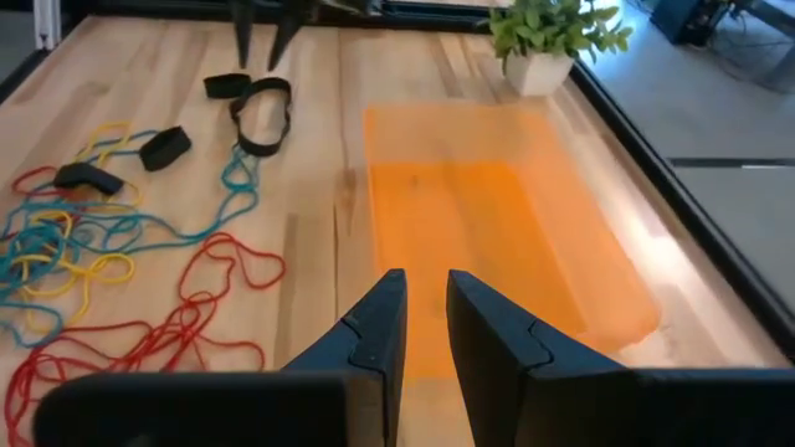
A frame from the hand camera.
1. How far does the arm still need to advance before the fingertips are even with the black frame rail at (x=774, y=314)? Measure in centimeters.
~19.2 centimeters
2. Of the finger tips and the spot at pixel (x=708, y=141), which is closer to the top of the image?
the spot at pixel (x=708, y=141)
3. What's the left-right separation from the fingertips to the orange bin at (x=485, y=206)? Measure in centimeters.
right: 7.9 centimeters
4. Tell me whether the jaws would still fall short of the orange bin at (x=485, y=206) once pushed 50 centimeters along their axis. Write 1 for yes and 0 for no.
0
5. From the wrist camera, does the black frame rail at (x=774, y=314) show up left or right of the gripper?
right
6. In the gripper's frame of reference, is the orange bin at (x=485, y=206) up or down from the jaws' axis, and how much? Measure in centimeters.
down: 7.4 centimeters
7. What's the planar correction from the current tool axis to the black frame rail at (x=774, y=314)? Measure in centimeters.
right: 30.6 centimeters, down: 13.6 centimeters
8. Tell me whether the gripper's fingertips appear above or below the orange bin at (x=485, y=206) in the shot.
below
